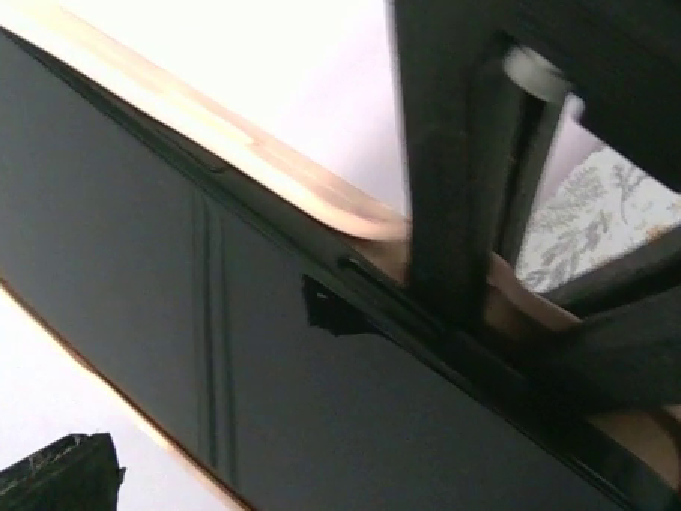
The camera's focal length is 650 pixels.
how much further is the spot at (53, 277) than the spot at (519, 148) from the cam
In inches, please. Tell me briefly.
by 2.4 in
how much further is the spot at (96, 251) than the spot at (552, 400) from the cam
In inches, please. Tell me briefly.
by 1.6 in
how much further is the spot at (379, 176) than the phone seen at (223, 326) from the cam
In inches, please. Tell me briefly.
by 12.8 in
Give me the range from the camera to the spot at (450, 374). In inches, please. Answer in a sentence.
It's about 3.4 in away.
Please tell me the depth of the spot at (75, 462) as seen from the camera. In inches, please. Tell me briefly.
Roughly 3.5 in from the viewpoint.
